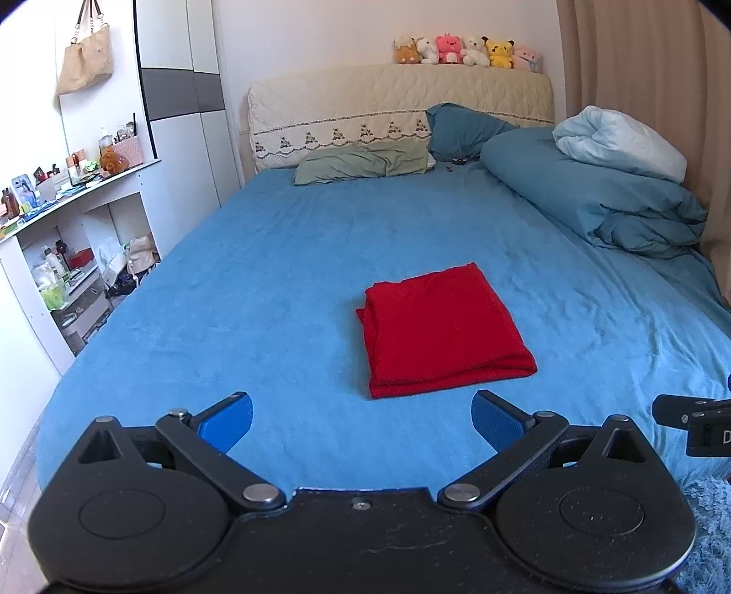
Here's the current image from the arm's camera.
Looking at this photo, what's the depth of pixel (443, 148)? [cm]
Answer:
~157.7 cm.
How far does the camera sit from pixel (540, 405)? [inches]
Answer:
~14.4 in.
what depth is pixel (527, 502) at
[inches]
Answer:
~2.1 in.
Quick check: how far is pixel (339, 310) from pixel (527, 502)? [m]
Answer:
~0.539 m.
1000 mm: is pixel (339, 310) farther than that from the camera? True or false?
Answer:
False.
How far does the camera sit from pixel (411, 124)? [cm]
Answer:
~162.2 cm.
